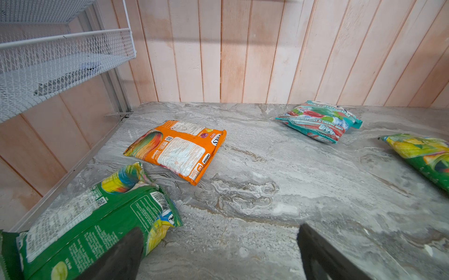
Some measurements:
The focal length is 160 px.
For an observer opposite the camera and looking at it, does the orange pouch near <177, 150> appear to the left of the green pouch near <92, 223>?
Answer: Yes.
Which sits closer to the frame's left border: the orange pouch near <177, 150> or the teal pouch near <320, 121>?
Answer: The orange pouch.
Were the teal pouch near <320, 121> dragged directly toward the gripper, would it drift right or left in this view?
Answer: Left.
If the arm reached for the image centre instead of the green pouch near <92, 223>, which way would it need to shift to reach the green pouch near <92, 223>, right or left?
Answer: Left.
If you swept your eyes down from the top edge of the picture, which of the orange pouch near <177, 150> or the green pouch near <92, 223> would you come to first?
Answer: The orange pouch.
